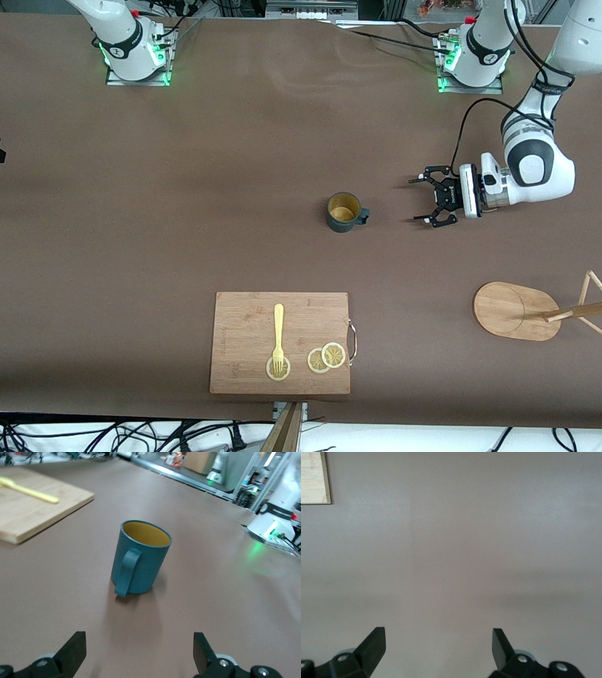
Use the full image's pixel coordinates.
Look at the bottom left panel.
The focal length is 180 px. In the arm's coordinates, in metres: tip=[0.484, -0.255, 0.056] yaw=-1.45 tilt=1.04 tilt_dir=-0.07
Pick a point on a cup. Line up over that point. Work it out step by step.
Cup: at (140, 562)
Spot straight below the gripper: (126, 667)
Gap right in the image ≈ -0.004 m
Gap up in the image ≈ 0.112 m
Image right, in the arm's axes = (cos(yaw), sin(yaw)) = (cos(-1.45), sin(-1.45)) = (0.121, -0.993)
Image up, in the arm's axes = (-sin(yaw), cos(yaw)) = (0.993, 0.121)
Move = gap right · image right + gap up · image up = -0.004 · (0.121, -0.993) + 0.112 · (0.993, 0.121) = (0.111, 0.018) m
Goal = tip + move = (0.484, -0.255) + (0.111, 0.018) = (0.595, -0.237) m
Length of the move = √(0.111² + 0.018²) = 0.112 m
Lined up before moving (within 0.02 m)? 0.112 ≥ 0.02, so no
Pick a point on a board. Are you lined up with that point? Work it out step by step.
Board: at (38, 503)
Spot straight below the gripper: (126, 667)
Gap right in the image ≈ -0.235 m
Gap up in the image ≈ 0.315 m
Image right, in the arm's axes = (cos(yaw), sin(yaw)) = (cos(-1.45), sin(-1.45)) = (0.121, -0.993)
Image up, in the arm's axes = (-sin(yaw), cos(yaw)) = (0.993, 0.121)
Move = gap right · image right + gap up · image up = -0.235 · (0.121, -0.993) + 0.315 · (0.993, 0.121) = (0.284, 0.271) m
Goal = tip + move = (0.484, -0.255) + (0.284, 0.271) = (0.768, 0.016) m
Length of the move = √(0.284² + 0.271²) = 0.393 m
Lined up (within 0.02 m)? 0.393 ≥ 0.02, so no
